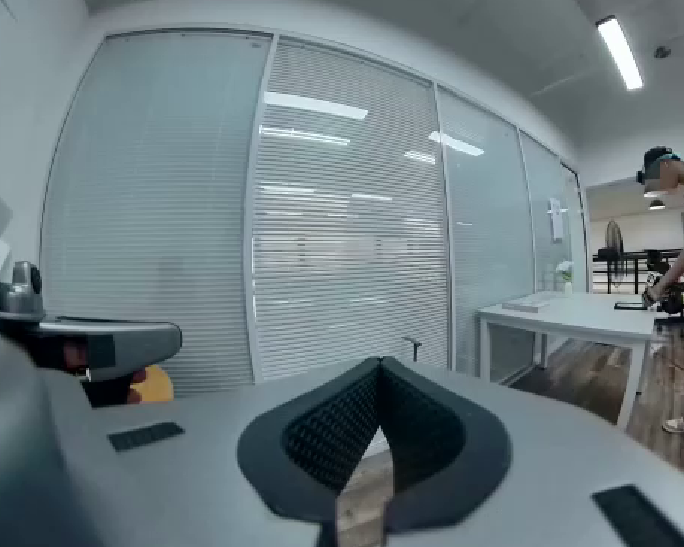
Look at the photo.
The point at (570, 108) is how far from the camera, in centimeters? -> 147.1 centimeters
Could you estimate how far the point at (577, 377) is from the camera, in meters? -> 1.072 meters
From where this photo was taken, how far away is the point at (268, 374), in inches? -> 34.5 inches
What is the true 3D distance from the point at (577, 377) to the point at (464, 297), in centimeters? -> 125.6 centimeters
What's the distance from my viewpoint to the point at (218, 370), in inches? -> 32.1 inches
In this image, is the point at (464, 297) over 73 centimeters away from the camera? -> yes
